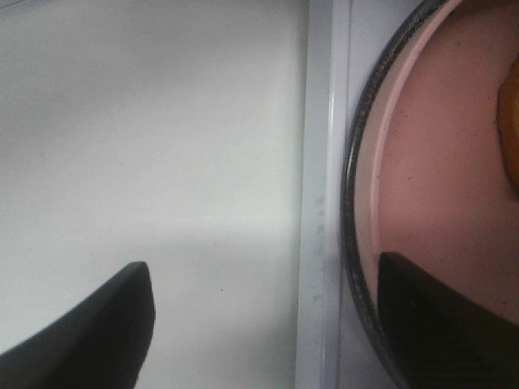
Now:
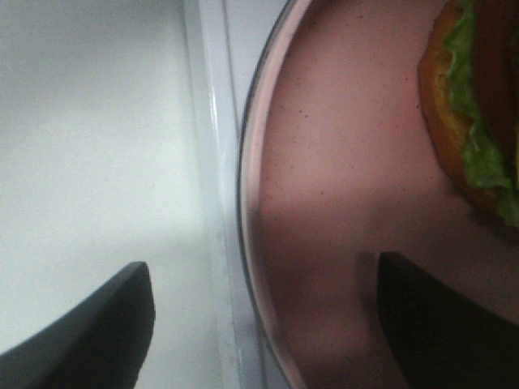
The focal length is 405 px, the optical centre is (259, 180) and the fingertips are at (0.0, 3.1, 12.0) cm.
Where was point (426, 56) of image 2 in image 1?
[508, 81]
